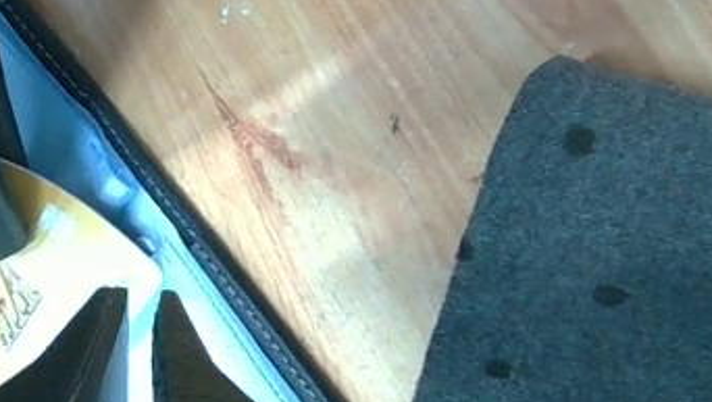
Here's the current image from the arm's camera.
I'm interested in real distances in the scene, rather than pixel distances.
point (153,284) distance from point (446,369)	7 cm
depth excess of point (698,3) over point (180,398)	5 cm
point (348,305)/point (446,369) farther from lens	point (348,305)
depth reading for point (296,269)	19 cm
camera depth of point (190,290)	19 cm
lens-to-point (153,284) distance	20 cm
